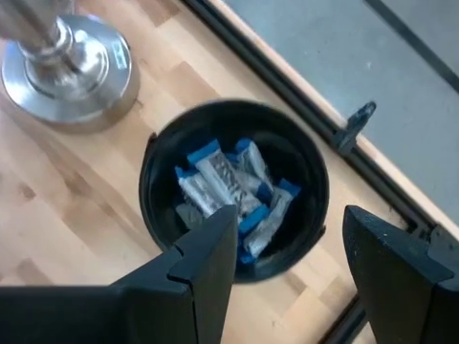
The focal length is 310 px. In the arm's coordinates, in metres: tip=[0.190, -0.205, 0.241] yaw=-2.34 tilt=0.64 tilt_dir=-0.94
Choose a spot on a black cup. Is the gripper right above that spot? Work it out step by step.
Black cup: at (157, 163)
Going straight down, the gripper lands at: (253, 243)
Offset right in the picture ~ -0.085 m
Offset up in the picture ~ 0.061 m
Picture right, in the arm's axes = (cos(yaw), sin(yaw)) = (cos(-2.34), sin(-2.34)) = (-0.696, -0.718)
Picture up, in the arm's axes = (-sin(yaw), cos(yaw)) = (0.718, -0.696)
Move = offset right * picture right + offset up * picture up = -0.085 * (-0.696, -0.718) + 0.061 * (0.718, -0.696) = (0.103, 0.019) m
New position = tip + move = (0.190, -0.205) + (0.103, 0.019) = (0.293, -0.186) m
Length of the move = sqrt(0.103**2 + 0.019**2) = 0.105 m
Lined up (within 0.02 m)? 0.105 >= 0.02, so no
